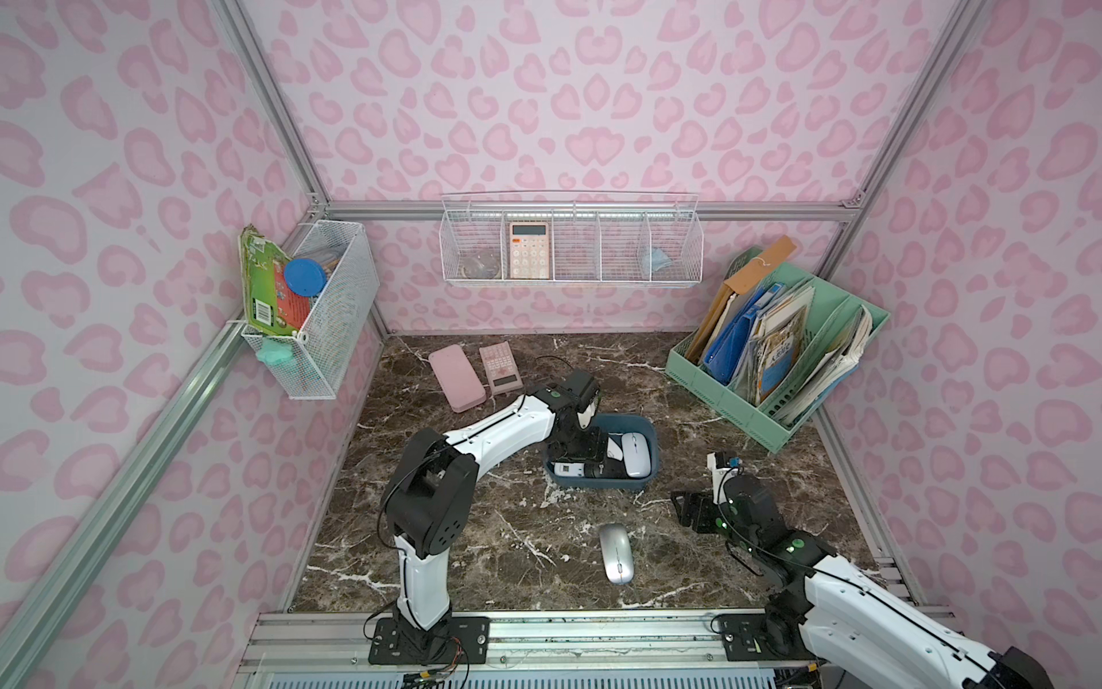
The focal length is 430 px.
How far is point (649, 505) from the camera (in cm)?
90.6
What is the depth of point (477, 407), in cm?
107.2
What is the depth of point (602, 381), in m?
1.118
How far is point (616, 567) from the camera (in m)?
0.806
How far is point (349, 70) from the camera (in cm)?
78.1
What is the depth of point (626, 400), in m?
1.077
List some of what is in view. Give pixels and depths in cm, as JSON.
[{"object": "white slim computer mouse", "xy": [637, 459], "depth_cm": 95.2}, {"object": "silver computer mouse", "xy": [615, 545], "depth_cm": 86.6}, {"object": "blue round lid", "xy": [307, 278], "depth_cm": 75.9}, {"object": "mint green clip", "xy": [278, 352], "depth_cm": 64.4}, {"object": "green file organizer", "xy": [767, 363], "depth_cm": 94.4}, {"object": "white papers bundle", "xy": [842, 364], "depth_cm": 82.3}]
